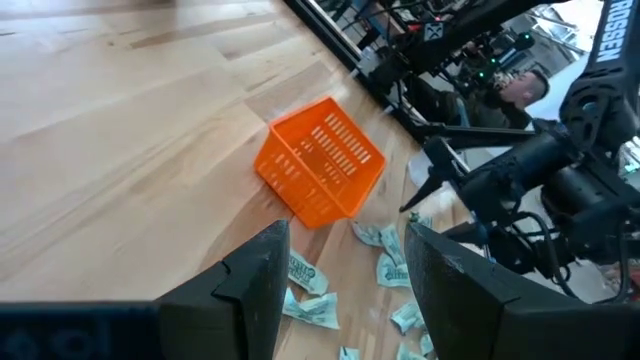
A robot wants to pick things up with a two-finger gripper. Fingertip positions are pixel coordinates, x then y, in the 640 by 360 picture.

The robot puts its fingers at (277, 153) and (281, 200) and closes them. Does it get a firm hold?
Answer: No

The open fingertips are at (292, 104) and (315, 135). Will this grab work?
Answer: Yes

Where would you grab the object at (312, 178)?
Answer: [[339, 177], [369, 209]]

